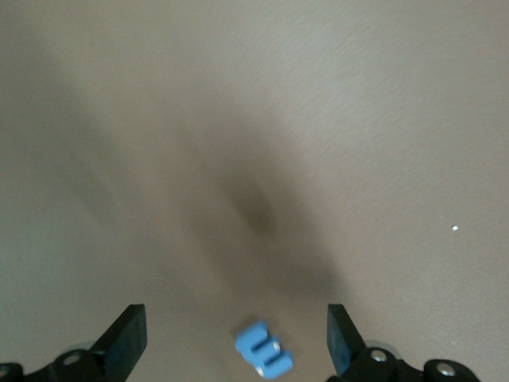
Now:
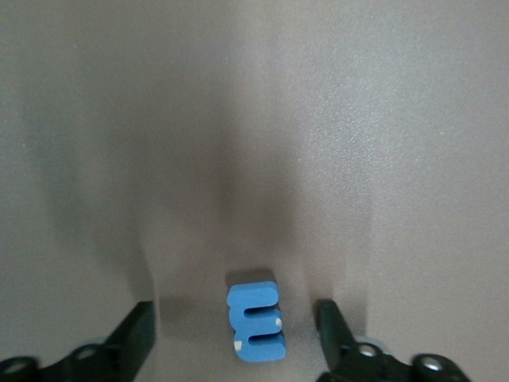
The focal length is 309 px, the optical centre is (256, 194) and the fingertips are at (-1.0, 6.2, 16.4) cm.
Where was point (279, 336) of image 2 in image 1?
[285, 352]
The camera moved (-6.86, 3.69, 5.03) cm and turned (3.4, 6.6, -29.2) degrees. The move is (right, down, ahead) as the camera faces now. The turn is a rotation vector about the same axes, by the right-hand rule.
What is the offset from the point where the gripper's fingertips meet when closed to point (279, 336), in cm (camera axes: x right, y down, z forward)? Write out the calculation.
In image 1: (285, 352)
Lens distortion: small
Without the rotation = (285, 352) rotated by (-3.4, -6.6, 29.2) degrees = (162, 362)
Disparity in x = 162 - 279 = -117 px
Pixels from centre = 162 - 256 = -94 px
Depth = (focal length · move right - pixels from centre · move ahead) / disparity = (309 · (-6.86) - (-94) · 5.03) / (-117) = (-2119.74 - (-472.82)) / (-117) = -1646.92 / (-117) = 14.1 cm
Right of the camera = (x - centre x) · depth / focal length = (279 - 256) · 14.1 / 309 = 1.0 cm
Down from the camera = (y - centre y) · depth / focal length = (336 - 194) · 14.1 / 309 = 6.5 cm
From the fingertips = (right, down, depth) - fingertips = (1.0, 6.5, 14.1) - (-1.0, 6.2, 16.4) = (2.0, 0.3, -2.3) cm
Between the fingers? maybe
